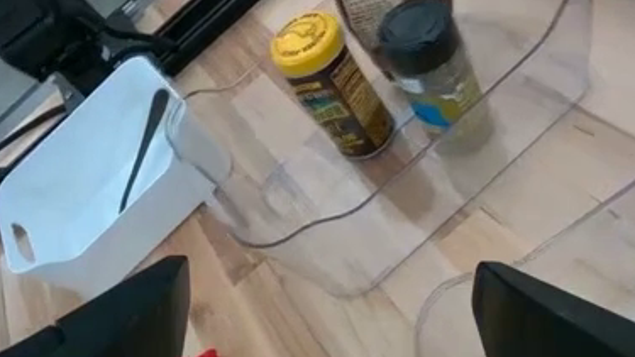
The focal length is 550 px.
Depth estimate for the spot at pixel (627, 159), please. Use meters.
0.338
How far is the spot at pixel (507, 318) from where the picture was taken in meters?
0.094
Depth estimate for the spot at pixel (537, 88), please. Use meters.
0.392
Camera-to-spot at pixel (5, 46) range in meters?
0.502
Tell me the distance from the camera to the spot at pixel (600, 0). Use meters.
0.406
